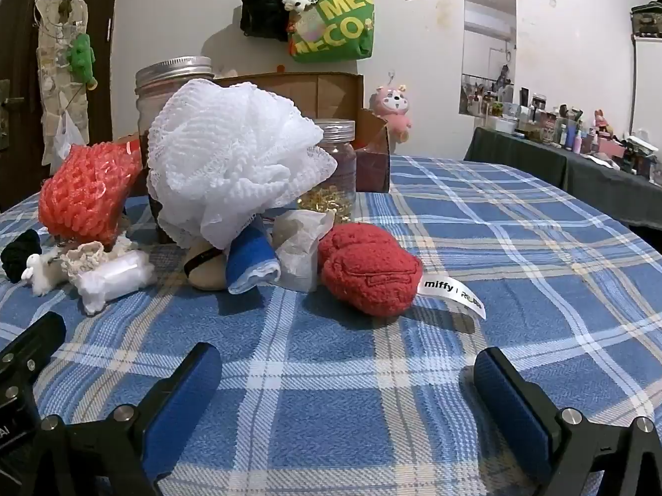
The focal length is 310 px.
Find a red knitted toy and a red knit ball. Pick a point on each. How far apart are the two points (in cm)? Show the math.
Red knitted toy: at (95, 181), depth ≈ 12.7 cm
Red knit ball: at (377, 277), depth ≈ 12.2 cm
Difference in the image plane ≈ 16.4 cm
Depth difference = 12.7 - 12.2 = 0.5 cm
Straight-line distance = sqrt(difference in the image plane^2 + depth difference^2) = sqrt(16.4^2 + 0.5^2) = 16.4 cm
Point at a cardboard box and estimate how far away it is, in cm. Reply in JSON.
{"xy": [322, 95], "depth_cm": 47.4}
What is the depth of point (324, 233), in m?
0.164
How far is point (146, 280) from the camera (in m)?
0.143
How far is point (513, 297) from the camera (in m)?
0.147
